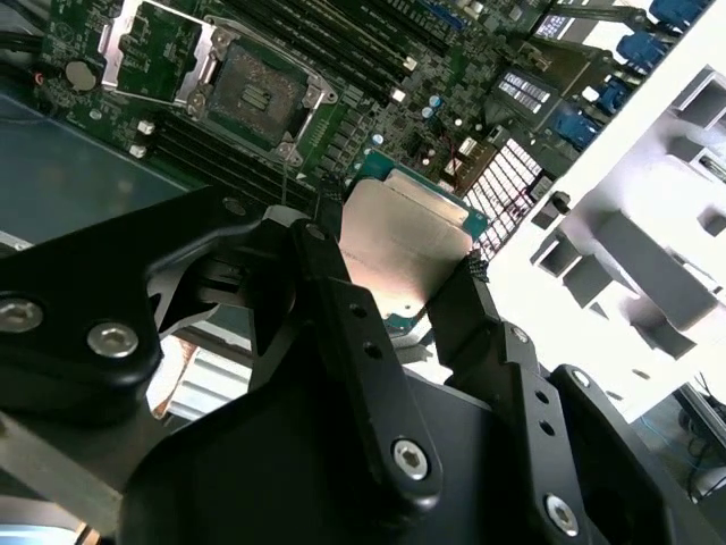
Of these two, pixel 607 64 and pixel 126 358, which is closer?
pixel 126 358

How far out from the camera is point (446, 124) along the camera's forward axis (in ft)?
1.105

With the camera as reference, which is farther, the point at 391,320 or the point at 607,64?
the point at 607,64

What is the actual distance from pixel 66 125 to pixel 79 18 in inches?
3.02

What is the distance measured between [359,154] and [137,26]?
6.93 inches

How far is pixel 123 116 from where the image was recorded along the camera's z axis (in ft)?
1.104

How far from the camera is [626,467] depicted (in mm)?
88

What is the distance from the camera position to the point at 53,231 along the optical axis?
0.249m

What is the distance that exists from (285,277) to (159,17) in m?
0.290

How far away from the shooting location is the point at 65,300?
0.211 feet

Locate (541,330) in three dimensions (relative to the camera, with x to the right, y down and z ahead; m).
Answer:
(0.188, 0.063, 0.467)

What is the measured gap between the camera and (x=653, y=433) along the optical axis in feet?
5.999

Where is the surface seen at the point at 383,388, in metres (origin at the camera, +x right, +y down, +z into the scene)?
(0.004, 0.019, 0.071)

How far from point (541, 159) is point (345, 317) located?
0.706 ft

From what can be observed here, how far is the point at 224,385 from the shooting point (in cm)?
51.7

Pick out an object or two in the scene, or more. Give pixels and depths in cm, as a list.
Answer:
- cpu (399,233): 14.3 cm

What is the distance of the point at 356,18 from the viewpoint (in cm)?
30.1

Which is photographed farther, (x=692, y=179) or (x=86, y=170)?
(x=692, y=179)
